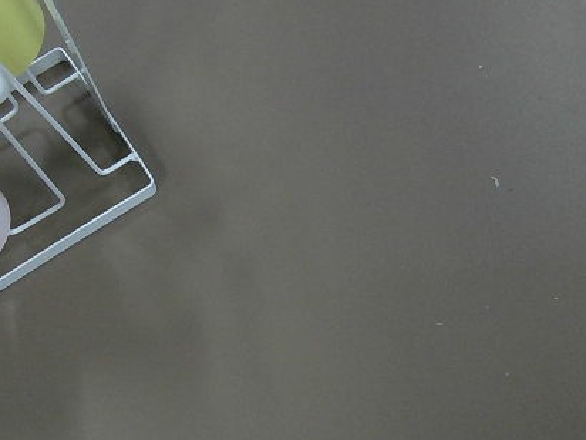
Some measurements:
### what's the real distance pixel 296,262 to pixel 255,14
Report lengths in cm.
19.1 cm

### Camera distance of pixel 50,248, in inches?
16.6 in

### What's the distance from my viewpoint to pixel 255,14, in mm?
495 mm

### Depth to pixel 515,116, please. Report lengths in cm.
47.2 cm

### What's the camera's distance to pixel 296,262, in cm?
43.2 cm

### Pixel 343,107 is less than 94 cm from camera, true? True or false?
true

